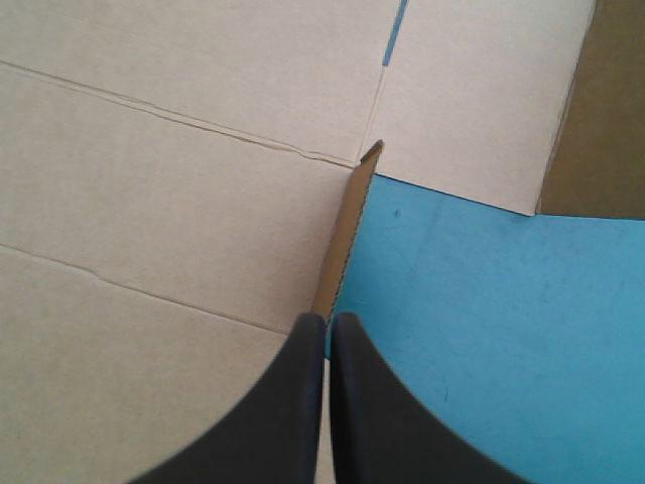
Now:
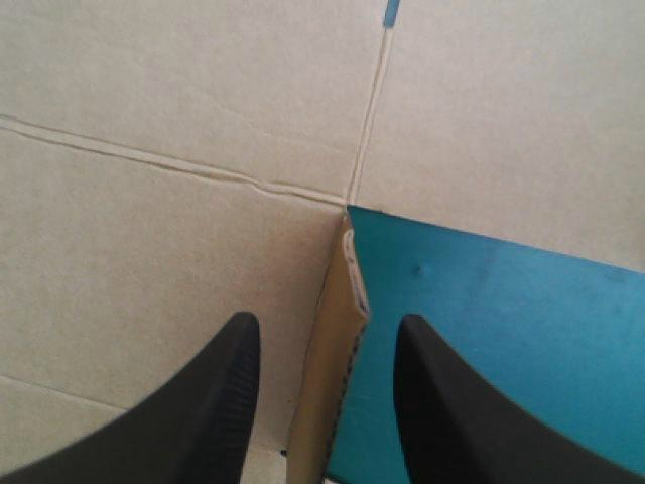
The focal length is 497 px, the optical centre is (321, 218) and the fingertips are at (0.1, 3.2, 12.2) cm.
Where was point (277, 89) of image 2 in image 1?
[318, 96]
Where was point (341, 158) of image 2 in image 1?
[353, 139]
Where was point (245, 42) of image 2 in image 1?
[301, 69]
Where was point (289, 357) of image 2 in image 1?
[311, 268]
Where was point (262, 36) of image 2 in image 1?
[311, 67]
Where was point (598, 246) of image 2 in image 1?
[504, 199]
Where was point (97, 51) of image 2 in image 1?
[210, 69]
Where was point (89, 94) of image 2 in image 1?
[202, 92]
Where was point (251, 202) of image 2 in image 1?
[295, 164]
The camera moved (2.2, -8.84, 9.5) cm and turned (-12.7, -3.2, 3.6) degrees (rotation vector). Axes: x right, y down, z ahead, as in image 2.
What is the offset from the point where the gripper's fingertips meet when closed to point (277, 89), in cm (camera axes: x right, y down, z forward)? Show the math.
Match in image 1: (318, 96)
Lens distortion: small
With the camera's turn undone = (318, 96) rotated by (12.7, 3.2, -3.6) degrees = (335, -30)
Parallax in y = -30 - 89 = -119 px
Pixels from centre = -30 - 218 = -248 px
Depth = (focal length × move down - pixels from centre × move ahead) / parallax = (497 × (-8.84) - (-248) × 9.5) / (-119) = (-4393.48 - (-2356)) / (-119) = -2037.48 / (-119) = 17.1 cm
Right of the camera = (x - centre x) × depth / focal length = (277 - 321) × 17.1 / 497 = -1.5 cm
Down from the camera = (y - centre y) × depth / focal length = (89 - 218) × 17.1 / 497 = -4.4 cm
From the fingertips = (right, down, depth) - fingertips = (-1.5, -4.4, 17.1) - (0.1, 3.2, 12.2) = (-1.6, -7.6, 4.9) cm
Is that point where the fingertips would close? no
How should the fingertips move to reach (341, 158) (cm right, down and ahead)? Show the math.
Match in image 1: (353, 139)
Lens distortion: small
With the camera's turn undone = (353, 139) rotated by (12.7, 3.2, -3.6) degrees = (375, 16)
Parallax in y = 16 - 158 = -142 px
Pixels from centre = 16 - 218 = -202 px
Depth = (focal length × move down - pixels from centre × move ahead) / parallax = (497 × (-8.84) - (-202) × 9.5) / (-142) = (-4393.48 - (-1919)) / (-142) = -2474.48 / (-142) = 17.4 cm
Right of the camera = (x - centre x) × depth / focal length = (341 - 321) × 17.4 / 497 = 0.7 cm
Down from the camera = (y - centre y) × depth / focal length = (158 - 218) × 17.4 / 497 = -2.1 cm
From the fingertips = (right, down, depth) - fingertips = (0.7, -2.1, 17.4) - (0.1, 3.2, 12.2) = (0.6, -5.3, 5.2) cm
Is that point where the fingertips would close? no
